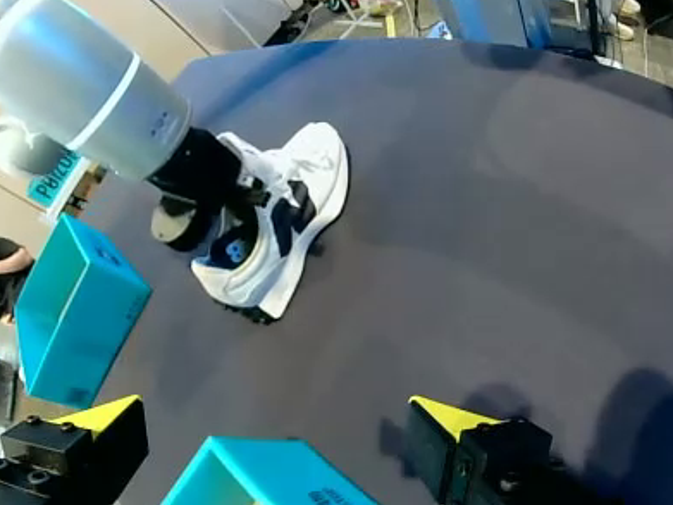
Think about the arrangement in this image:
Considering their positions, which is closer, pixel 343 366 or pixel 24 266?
pixel 343 366

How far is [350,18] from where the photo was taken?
2.227 meters

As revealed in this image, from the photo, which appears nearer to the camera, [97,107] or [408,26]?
[97,107]

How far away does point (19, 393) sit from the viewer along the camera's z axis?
242.5cm

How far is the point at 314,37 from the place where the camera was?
233.0 cm

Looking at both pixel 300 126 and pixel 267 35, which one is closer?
pixel 300 126

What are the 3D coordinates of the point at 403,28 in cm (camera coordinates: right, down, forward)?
(46.3, -136.1, 191.0)

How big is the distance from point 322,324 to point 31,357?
2.101 ft

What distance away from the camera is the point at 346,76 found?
615 millimetres

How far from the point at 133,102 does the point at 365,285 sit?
0.309 m

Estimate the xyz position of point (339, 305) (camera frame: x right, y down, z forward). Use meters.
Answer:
(0.005, 0.062, 0.426)

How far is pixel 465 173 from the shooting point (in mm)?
425

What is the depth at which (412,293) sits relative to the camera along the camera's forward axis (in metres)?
0.392

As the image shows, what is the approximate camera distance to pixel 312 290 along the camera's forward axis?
45.3cm

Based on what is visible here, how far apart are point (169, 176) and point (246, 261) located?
0.139 metres

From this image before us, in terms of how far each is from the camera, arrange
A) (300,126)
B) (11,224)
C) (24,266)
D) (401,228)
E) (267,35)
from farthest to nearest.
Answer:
(267,35)
(11,224)
(24,266)
(300,126)
(401,228)

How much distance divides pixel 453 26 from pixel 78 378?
1.213 metres

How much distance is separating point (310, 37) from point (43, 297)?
2.436 meters

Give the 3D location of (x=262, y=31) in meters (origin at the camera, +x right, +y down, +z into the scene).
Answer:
(-0.489, -1.661, 2.333)

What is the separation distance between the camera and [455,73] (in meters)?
0.501

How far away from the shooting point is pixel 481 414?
30.4 cm

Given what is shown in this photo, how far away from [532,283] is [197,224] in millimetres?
342

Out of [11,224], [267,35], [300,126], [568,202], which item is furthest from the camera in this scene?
[267,35]
